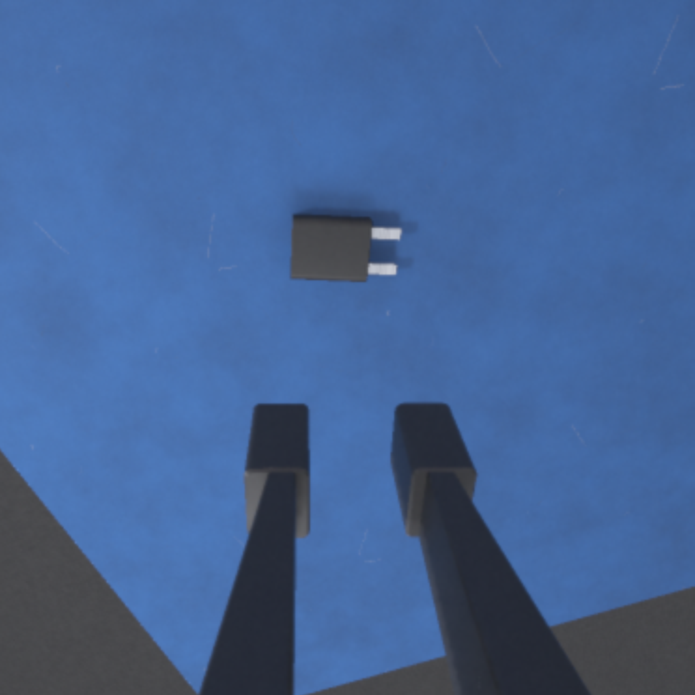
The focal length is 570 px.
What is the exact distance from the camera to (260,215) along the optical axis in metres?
0.337

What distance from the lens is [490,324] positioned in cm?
38.1

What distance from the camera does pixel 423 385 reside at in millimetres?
398

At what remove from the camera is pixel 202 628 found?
0.489m

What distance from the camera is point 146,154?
1.040ft

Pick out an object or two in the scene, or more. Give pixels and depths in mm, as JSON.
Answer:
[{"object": "plug", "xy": [337, 247], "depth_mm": 335}]

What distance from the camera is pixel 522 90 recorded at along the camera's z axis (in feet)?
1.049

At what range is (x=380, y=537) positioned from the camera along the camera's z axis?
45.6 centimetres

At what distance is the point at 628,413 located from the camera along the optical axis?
1.380 ft
